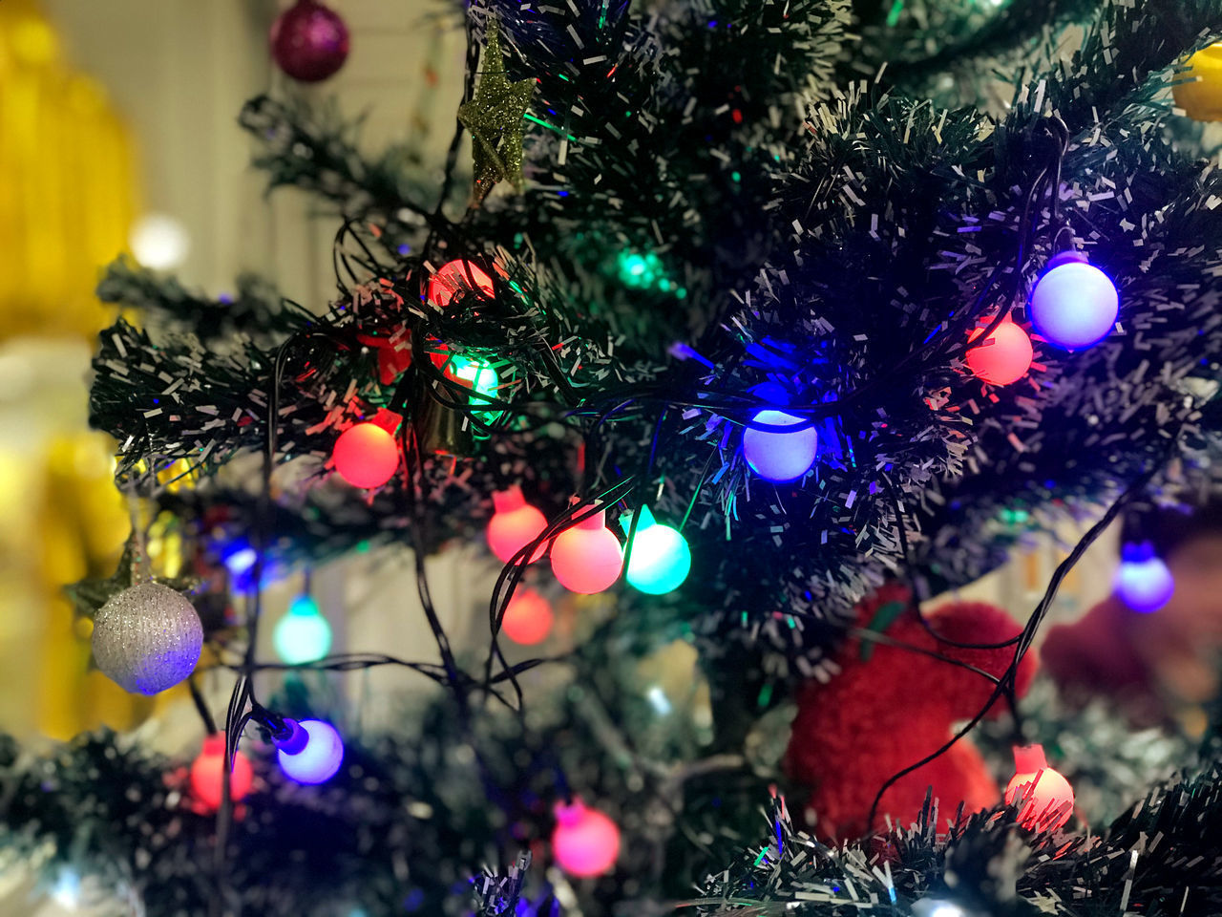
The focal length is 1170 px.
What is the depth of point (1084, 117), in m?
0.267
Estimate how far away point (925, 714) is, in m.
0.405
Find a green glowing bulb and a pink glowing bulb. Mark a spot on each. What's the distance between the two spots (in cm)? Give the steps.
Green glowing bulb: pixel (657, 555), depth ≈ 29.2 cm
Pink glowing bulb: pixel (1038, 791), depth ≈ 31.7 cm
Offset across the image ≈ 12.4 cm
Depth offset = 31.7 - 29.2 = 2.5 cm
Total distance = sqrt(offset across the image^2 + depth offset^2) = sqrt(12.4^2 + 2.5^2) = 12.6 cm
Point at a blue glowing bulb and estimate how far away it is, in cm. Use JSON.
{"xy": [1073, 302], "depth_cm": 25.9}
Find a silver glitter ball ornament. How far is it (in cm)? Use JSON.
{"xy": [147, 638], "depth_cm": 29.4}
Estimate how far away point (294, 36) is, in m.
0.453
